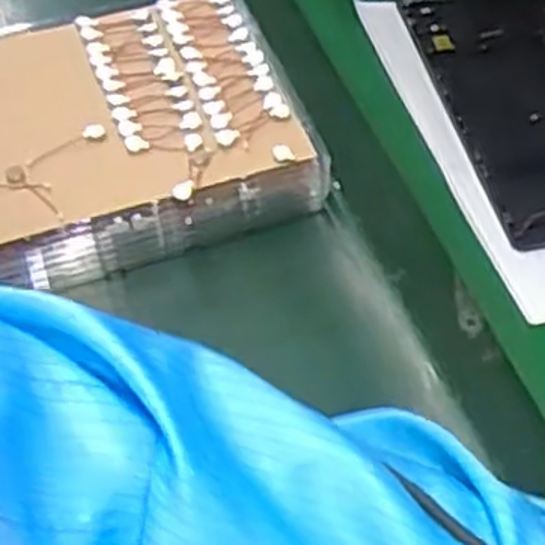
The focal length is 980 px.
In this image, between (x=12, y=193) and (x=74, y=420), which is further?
(x=12, y=193)

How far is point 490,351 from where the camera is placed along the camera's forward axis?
512mm

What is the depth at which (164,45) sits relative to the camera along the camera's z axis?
0.595m

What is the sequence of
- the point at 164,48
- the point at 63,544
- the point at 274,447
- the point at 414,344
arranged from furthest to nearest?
the point at 164,48, the point at 414,344, the point at 274,447, the point at 63,544

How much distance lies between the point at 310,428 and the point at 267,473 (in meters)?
0.021

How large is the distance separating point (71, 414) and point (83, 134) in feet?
0.964

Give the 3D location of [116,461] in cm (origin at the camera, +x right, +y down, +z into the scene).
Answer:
(-4.6, 5.6, 29.1)

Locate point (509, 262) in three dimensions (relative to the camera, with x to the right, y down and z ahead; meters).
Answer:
(0.137, -0.006, 0.559)

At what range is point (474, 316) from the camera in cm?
52.5

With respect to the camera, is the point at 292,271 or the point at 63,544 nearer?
the point at 63,544

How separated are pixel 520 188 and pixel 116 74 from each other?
0.824ft

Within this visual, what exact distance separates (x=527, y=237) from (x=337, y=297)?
0.126m

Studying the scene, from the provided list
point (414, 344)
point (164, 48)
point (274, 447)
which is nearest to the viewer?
point (274, 447)

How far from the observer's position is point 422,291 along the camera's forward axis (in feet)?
1.753

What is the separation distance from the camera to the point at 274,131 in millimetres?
556

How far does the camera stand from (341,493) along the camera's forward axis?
1.050 ft

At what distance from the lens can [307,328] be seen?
0.528 metres

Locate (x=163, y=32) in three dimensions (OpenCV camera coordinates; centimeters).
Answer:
(-6.6, -14.5, 60.5)

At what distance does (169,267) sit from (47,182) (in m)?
0.079

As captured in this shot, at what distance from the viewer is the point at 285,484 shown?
0.318 metres

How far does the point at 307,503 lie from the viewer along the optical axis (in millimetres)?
319

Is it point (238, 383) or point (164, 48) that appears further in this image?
point (164, 48)

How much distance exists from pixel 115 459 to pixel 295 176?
28.8cm
